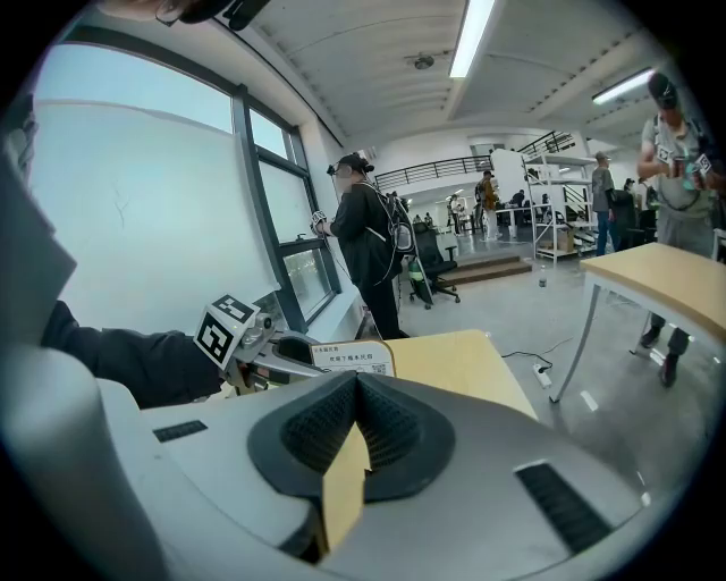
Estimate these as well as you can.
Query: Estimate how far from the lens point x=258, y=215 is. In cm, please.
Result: 103.6 centimetres, roughly.
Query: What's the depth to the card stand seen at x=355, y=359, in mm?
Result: 215 millimetres or so.
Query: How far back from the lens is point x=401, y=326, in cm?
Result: The depth is 172.9 centimetres.
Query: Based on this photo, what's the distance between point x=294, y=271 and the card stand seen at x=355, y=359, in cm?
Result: About 142.6 centimetres, straight-line.
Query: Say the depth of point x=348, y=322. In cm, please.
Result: Looks like 150.3 centimetres.
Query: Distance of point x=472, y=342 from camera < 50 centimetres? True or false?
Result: true
